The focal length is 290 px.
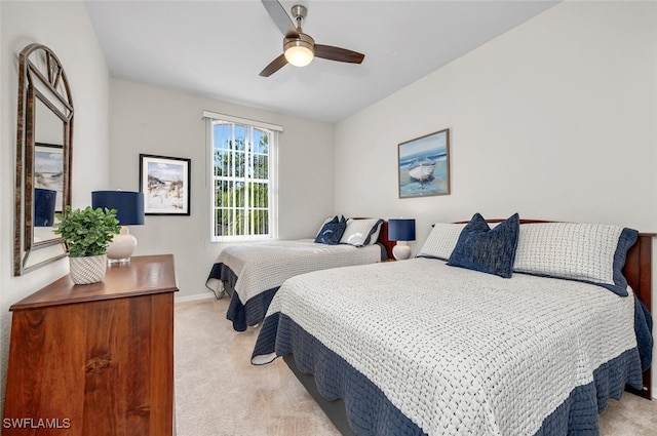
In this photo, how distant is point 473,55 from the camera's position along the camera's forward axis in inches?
110

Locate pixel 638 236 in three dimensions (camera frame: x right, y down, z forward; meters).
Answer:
(1.94, 0.12, 1.79)

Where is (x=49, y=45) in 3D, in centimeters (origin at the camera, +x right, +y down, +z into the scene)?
(-141, -87, 144)

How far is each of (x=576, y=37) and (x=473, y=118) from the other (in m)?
0.89

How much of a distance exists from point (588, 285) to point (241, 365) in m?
2.33

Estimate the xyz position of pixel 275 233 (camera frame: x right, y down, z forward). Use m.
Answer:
(-0.83, 0.24, 4.47)

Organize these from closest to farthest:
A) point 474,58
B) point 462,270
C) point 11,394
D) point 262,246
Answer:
1. point 11,394
2. point 462,270
3. point 474,58
4. point 262,246

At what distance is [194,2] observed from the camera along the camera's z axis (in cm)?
216

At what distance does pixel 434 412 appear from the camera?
0.82 metres

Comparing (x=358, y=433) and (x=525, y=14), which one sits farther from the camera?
(x=525, y=14)

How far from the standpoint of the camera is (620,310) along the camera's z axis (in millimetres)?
1520

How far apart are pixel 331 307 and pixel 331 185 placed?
3737mm

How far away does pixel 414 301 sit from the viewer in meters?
1.35

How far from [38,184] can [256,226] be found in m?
3.18

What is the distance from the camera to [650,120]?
1.79 m

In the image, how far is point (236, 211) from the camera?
421 centimetres

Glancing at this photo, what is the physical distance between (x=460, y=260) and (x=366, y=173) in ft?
7.75

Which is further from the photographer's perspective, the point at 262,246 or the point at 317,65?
the point at 262,246

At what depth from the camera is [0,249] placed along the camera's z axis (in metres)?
0.94

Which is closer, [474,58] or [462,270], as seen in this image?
[462,270]

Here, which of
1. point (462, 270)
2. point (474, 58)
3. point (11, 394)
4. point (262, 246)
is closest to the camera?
point (11, 394)

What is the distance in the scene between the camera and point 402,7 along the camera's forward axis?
2.21 m

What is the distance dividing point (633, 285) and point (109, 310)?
2845 mm
